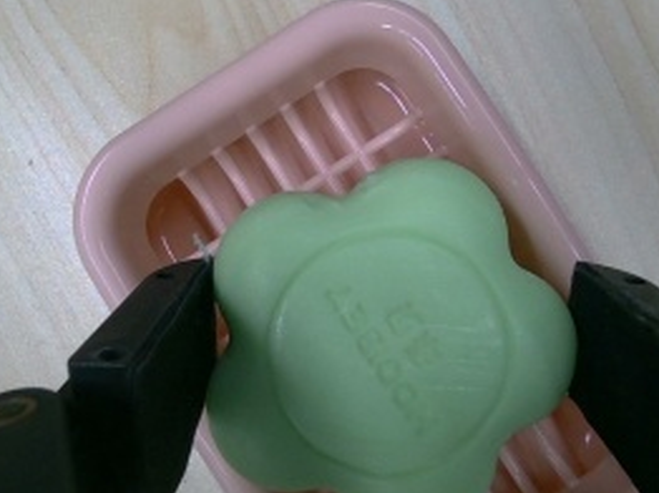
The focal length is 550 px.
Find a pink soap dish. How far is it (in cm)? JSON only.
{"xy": [353, 96], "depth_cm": 12.3}
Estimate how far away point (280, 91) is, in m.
0.110
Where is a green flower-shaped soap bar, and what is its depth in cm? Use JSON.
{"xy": [398, 358], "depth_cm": 8.7}
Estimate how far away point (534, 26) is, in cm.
13.7
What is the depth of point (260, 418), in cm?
9.1
